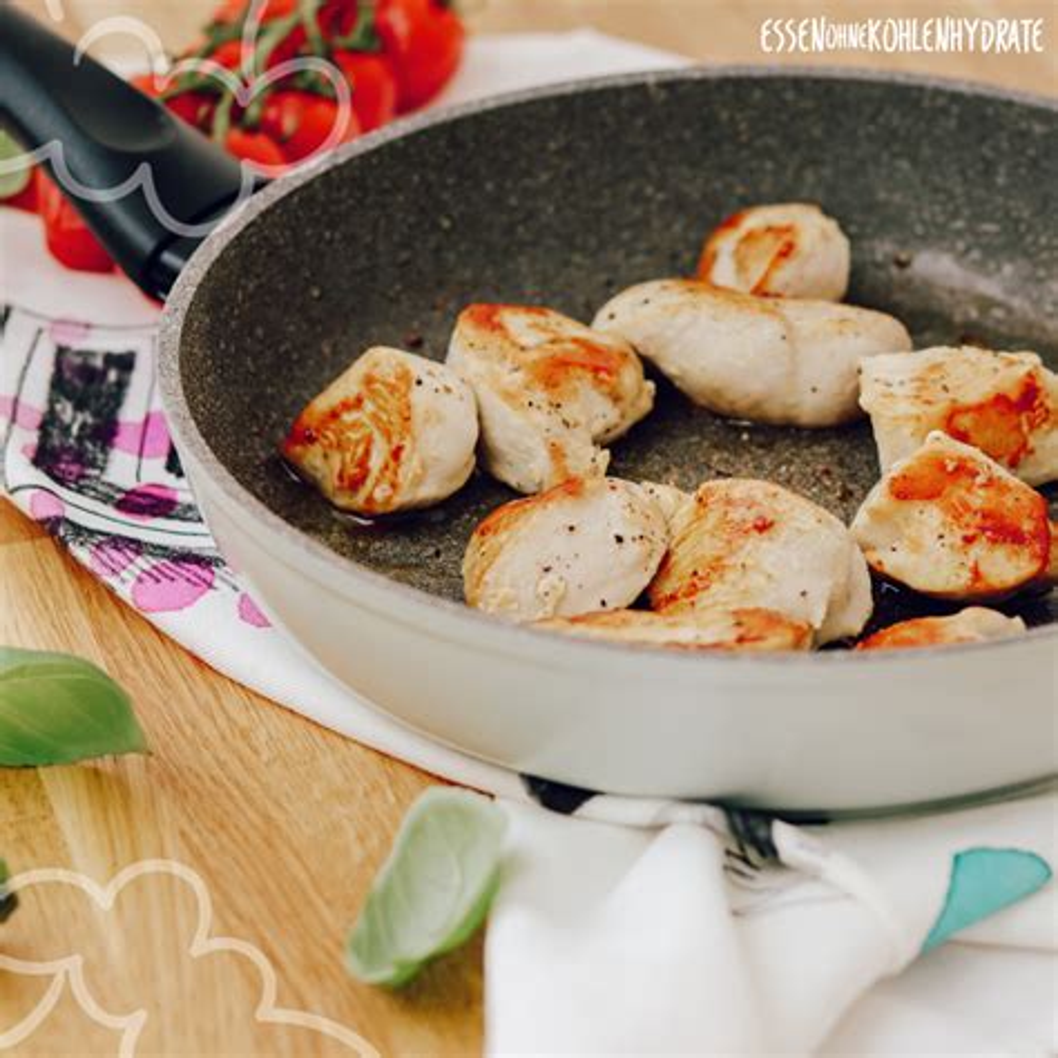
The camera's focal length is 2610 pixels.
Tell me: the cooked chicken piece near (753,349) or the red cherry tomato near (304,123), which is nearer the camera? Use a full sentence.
Of the cooked chicken piece near (753,349) and the red cherry tomato near (304,123), the one in front from the camera's view is the cooked chicken piece.

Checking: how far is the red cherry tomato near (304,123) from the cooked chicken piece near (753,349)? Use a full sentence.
Measured point to point, the red cherry tomato near (304,123) and the cooked chicken piece near (753,349) are 200 mm apart.

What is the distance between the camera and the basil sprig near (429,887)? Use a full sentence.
The camera sees the basil sprig near (429,887) at a depth of 479 mm.

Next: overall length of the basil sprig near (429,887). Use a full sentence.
The longest visible dimension of the basil sprig near (429,887) is 40 mm.

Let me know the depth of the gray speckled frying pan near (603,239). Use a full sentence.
From the lens, the gray speckled frying pan near (603,239) is about 673 mm away.

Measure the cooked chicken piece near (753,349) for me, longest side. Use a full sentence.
Tip to tip, the cooked chicken piece near (753,349) measures about 72 mm.

